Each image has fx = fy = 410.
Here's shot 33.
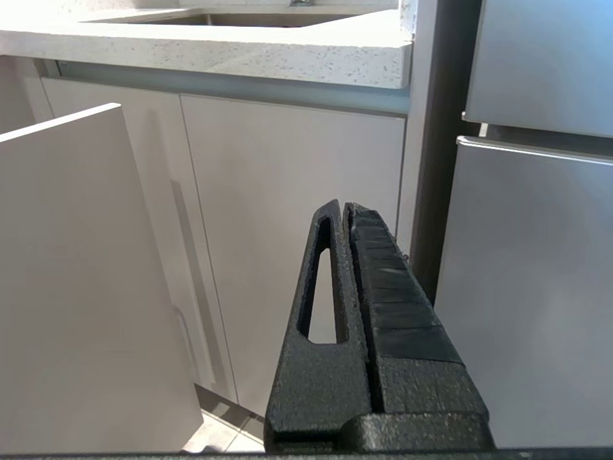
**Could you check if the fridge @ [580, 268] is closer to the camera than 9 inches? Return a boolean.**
false

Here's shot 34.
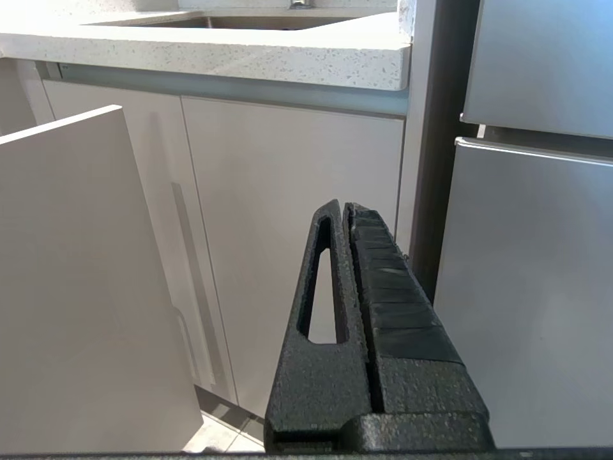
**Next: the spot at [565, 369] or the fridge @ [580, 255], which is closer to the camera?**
the fridge @ [580, 255]

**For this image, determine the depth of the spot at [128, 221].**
about 23.3 inches

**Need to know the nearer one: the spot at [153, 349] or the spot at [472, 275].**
the spot at [472, 275]

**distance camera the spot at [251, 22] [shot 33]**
about 39.1 inches

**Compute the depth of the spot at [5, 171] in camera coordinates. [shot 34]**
about 17.2 inches

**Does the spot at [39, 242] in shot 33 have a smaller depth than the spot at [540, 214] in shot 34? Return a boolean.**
false

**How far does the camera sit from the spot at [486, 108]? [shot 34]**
about 12.0 inches

